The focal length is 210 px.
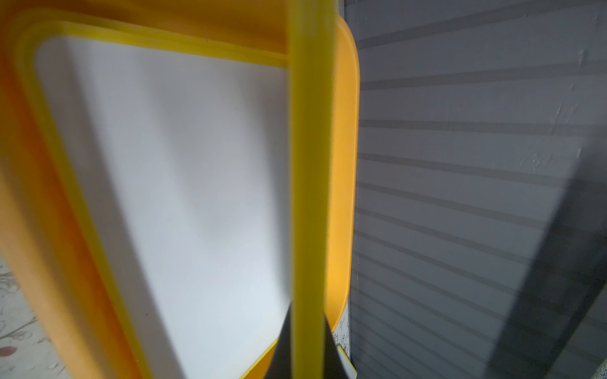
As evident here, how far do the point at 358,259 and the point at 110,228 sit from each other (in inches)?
18.75

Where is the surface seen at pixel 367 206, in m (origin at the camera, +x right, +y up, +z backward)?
(0.131, -0.033, -0.433)

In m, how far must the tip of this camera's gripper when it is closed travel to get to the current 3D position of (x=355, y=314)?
0.581

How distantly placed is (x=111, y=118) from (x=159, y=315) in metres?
0.118

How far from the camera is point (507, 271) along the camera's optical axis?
0.317 metres

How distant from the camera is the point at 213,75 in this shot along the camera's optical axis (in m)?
0.139

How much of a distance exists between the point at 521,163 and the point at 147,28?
38.7cm

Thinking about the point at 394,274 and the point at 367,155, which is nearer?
the point at 367,155

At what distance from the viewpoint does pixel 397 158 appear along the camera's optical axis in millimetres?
360

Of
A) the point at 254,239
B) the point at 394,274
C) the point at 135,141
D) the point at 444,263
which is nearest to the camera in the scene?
the point at 135,141

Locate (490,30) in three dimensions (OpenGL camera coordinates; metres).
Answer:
(0.212, 0.168, -0.240)

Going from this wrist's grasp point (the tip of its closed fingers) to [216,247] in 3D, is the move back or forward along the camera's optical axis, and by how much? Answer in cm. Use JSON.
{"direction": "forward", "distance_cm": 6.8}

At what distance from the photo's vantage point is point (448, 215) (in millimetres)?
340

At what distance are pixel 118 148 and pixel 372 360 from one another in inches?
29.81

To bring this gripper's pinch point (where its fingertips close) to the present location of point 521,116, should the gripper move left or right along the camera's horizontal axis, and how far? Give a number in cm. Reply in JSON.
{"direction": "right", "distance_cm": 25.6}

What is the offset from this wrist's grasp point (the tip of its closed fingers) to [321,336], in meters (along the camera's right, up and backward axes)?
(0.005, 0.013, 0.038)

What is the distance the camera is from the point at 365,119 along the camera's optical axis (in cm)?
37.2

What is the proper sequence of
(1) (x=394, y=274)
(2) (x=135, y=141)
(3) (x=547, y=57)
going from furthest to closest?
(1) (x=394, y=274) → (3) (x=547, y=57) → (2) (x=135, y=141)

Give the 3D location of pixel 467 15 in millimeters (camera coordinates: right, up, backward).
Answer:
(191, 190, -247)

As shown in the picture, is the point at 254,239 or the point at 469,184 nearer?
the point at 254,239

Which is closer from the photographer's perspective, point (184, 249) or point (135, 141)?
point (135, 141)

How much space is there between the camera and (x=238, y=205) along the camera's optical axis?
172mm

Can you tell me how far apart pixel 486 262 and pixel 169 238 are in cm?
42.5

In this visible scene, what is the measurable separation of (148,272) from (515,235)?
422 millimetres

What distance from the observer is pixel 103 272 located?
115mm

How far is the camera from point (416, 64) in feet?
0.970

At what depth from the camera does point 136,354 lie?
0.451 feet
